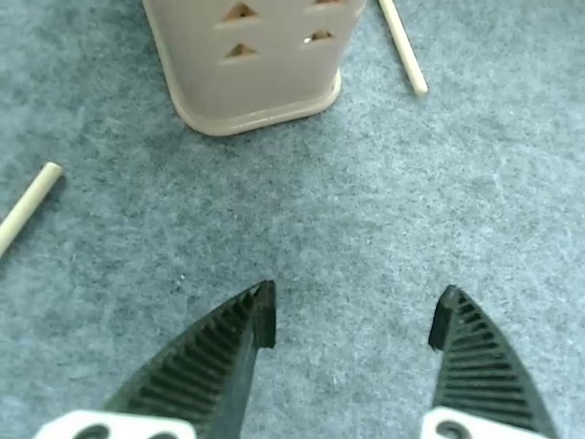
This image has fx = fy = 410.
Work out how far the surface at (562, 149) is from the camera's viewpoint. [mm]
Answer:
The camera is 195 millimeters from the surface at (562, 149).
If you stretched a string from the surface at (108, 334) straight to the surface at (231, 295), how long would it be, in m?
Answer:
Around 0.04 meters.
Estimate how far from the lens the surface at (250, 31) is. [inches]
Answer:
I'd say 5 inches.
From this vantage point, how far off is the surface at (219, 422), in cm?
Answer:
Close to 8 centimeters.
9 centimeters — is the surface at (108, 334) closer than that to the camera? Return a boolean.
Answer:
false
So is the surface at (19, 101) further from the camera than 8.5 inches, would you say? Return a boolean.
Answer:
false
